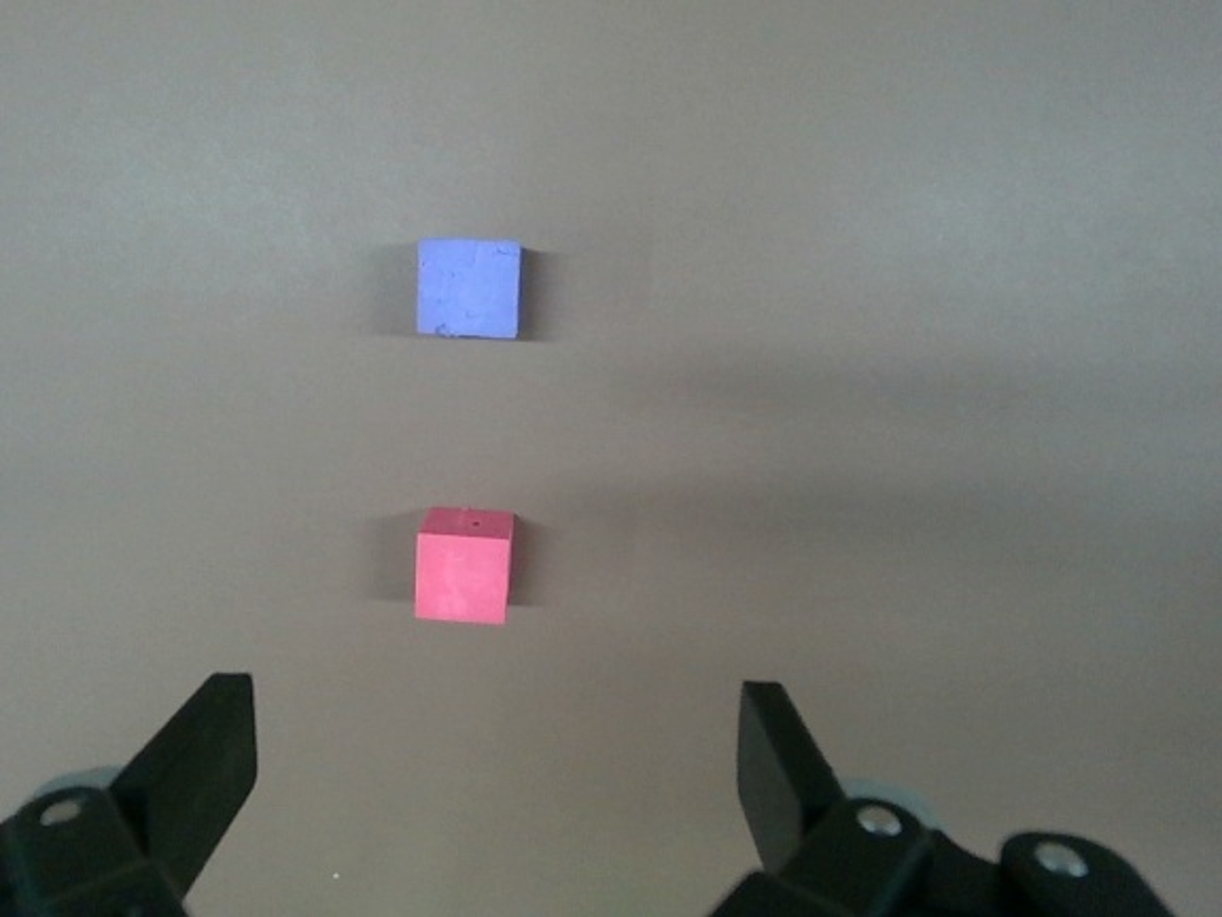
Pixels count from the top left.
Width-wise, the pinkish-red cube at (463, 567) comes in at 6.2 cm.
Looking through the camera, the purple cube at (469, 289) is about 50.7 cm away.
